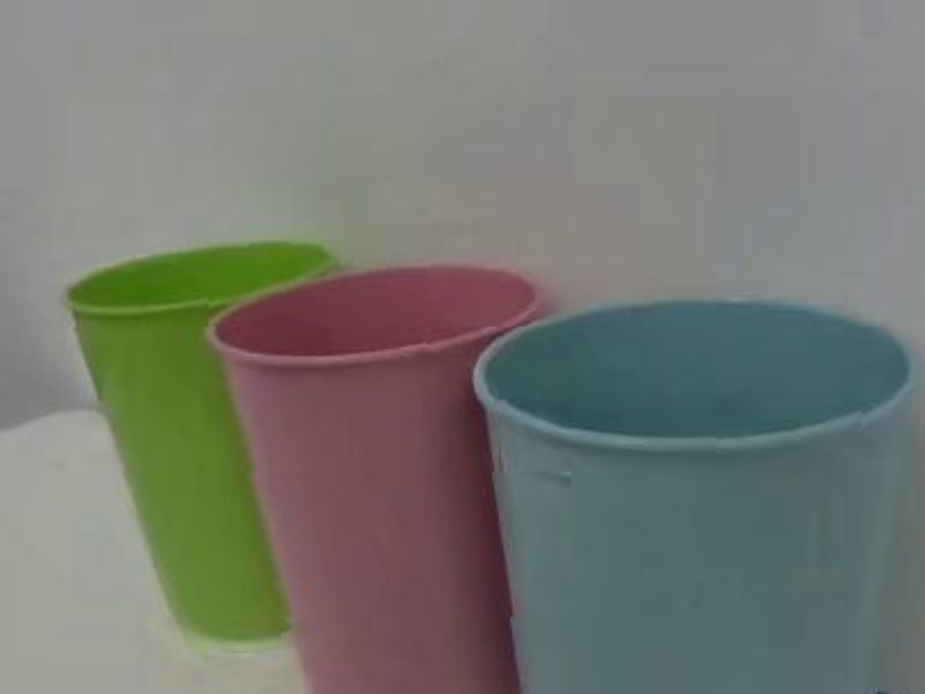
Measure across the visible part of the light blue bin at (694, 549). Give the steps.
Physical span ≈ 13.6 cm
Opposite edges: (510, 582), (872, 631)
Apparent span = √((872 - 510)² + (631 - 582)²) = 365 px
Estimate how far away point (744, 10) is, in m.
0.364
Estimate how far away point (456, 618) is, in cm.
43.6
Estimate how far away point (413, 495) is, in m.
0.400
